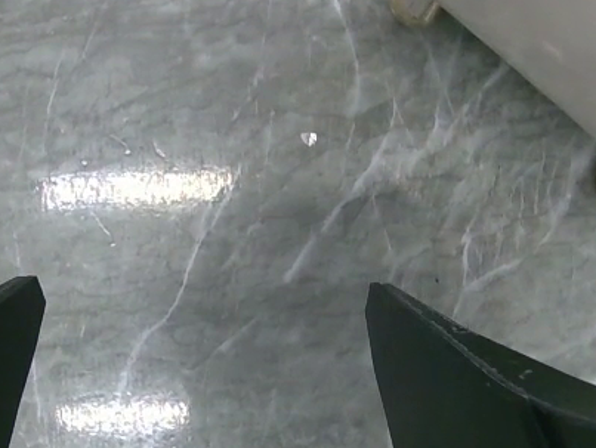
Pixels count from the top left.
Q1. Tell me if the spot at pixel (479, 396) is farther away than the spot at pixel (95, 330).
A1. no

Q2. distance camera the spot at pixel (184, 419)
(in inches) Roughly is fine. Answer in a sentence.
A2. Along the camera's viewing axis, the spot at pixel (184, 419) is 10 inches out.

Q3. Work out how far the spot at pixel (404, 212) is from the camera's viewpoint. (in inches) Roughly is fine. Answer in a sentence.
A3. Looking through the camera, the spot at pixel (404, 212) is about 11 inches away.

